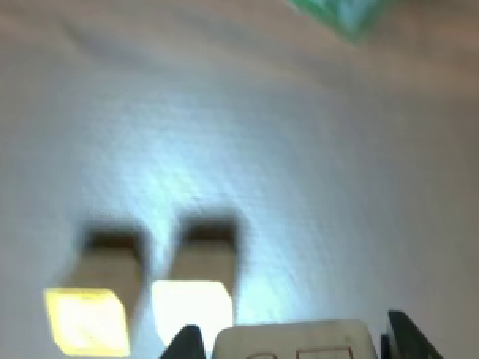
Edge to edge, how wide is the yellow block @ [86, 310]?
About 3.2 cm across.
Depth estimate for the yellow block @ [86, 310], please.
I'd say 21.2 cm.
